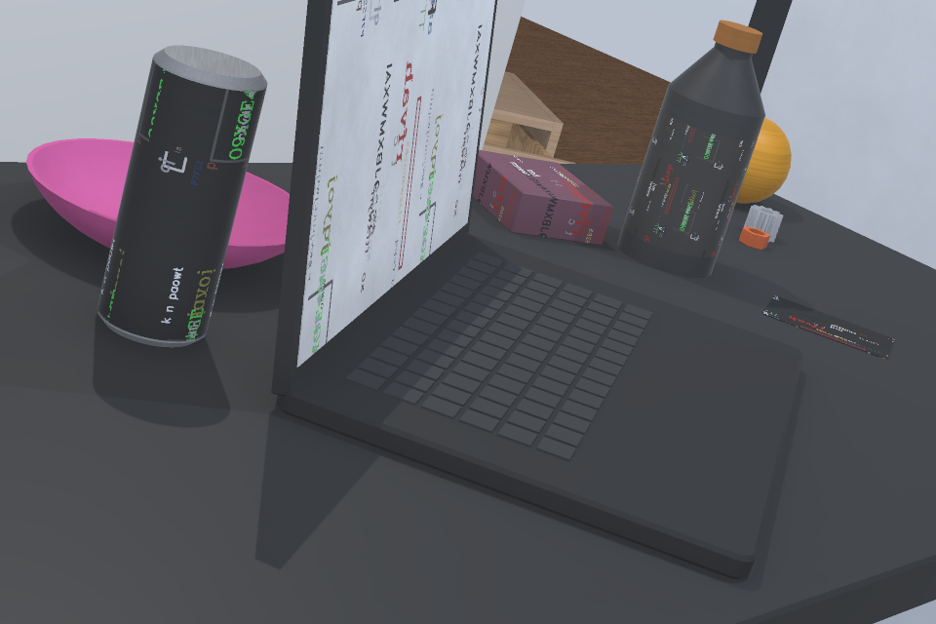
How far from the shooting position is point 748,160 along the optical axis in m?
1.178

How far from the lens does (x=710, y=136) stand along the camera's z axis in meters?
1.154

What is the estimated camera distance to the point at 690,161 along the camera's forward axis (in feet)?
3.810

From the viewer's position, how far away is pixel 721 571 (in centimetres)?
76.0

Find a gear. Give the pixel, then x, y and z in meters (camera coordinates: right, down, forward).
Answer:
(764, 220), at (0.226, -0.069, 1.336)

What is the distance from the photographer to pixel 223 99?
78.4 cm

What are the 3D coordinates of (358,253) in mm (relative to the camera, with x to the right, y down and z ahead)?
(-54, -28, 858)

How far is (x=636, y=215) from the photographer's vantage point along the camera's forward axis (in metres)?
1.192

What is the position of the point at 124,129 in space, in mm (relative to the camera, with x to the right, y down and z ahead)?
(-277, -147, 1416)

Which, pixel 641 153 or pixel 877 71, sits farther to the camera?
pixel 641 153

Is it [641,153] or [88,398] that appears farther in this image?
[641,153]

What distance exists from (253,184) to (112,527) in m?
0.393

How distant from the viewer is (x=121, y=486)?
2.252 ft

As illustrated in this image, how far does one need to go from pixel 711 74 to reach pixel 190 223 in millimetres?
470

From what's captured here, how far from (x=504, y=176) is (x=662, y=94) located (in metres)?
5.108

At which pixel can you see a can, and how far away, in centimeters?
(180, 195), 79.6 centimeters

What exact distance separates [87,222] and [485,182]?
38.4 cm

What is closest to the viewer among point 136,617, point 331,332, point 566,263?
point 136,617

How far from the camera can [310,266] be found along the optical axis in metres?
0.785
